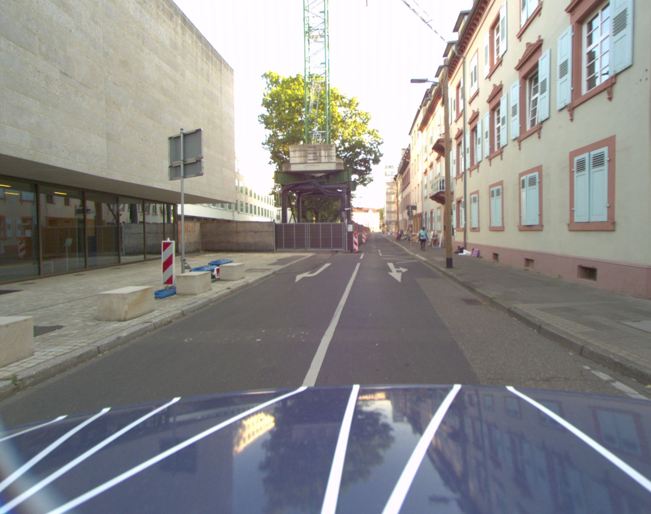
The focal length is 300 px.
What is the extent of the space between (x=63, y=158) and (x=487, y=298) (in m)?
10.7

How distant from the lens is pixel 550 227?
7.79 m

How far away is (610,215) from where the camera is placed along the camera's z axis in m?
5.68

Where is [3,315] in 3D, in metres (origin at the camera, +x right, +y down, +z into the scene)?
(-6.11, 1.09, 6.55)

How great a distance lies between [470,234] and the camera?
14903 mm

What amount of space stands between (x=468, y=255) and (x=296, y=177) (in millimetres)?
16407

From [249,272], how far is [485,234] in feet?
33.7

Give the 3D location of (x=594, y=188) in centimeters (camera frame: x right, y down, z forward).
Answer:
(607, -152, 603)

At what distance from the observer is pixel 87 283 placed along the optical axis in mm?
9976

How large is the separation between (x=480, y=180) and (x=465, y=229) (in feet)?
10.2

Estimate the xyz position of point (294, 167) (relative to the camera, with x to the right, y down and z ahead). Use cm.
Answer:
(-246, -750, 2484)

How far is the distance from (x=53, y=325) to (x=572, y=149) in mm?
11537

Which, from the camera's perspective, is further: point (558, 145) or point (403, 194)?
point (403, 194)

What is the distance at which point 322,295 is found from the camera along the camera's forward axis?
7.80 meters

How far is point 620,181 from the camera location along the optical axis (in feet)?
17.5

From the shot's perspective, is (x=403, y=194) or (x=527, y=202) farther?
(x=403, y=194)

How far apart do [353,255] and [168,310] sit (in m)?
13.0

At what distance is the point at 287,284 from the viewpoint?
31.7ft

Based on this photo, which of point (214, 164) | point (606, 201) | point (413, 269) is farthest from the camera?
point (214, 164)

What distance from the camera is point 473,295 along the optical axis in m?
6.89

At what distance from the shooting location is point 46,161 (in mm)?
7510

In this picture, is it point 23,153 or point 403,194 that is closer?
point 23,153

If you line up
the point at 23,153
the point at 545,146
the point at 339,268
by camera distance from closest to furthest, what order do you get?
the point at 23,153, the point at 545,146, the point at 339,268
